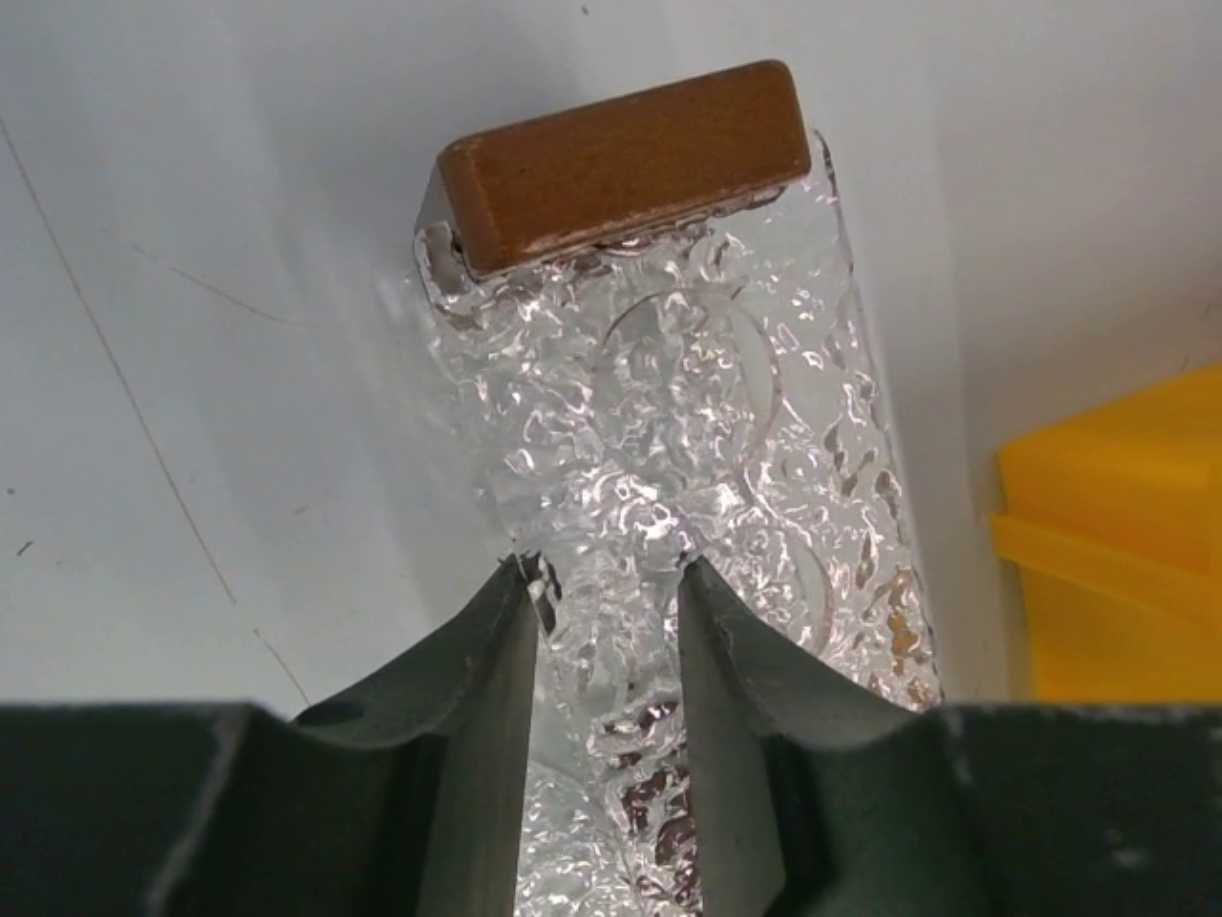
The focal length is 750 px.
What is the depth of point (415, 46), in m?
0.17
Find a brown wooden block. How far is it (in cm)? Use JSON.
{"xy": [613, 170], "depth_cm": 11.2}
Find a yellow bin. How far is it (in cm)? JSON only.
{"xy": [1110, 530], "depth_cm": 19.6}
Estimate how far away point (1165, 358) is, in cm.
24.4
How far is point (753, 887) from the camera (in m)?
0.08
